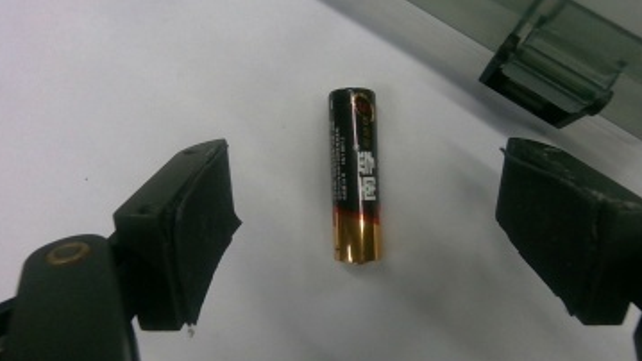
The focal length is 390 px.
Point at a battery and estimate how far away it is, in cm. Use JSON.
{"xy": [358, 245], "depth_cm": 10.8}
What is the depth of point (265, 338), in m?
0.123
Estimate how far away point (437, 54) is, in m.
0.118
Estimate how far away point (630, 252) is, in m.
0.067
